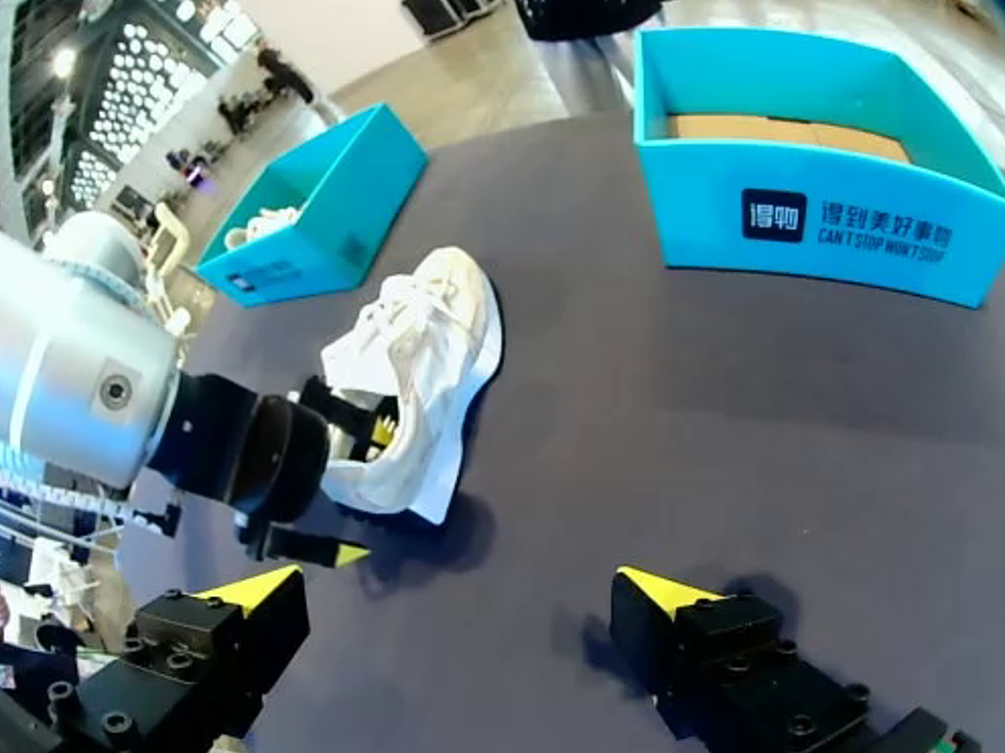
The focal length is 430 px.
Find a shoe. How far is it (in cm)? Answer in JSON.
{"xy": [425, 346], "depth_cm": 34.2}
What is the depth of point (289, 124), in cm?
432.3
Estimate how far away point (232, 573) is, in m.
0.485
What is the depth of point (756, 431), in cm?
26.6
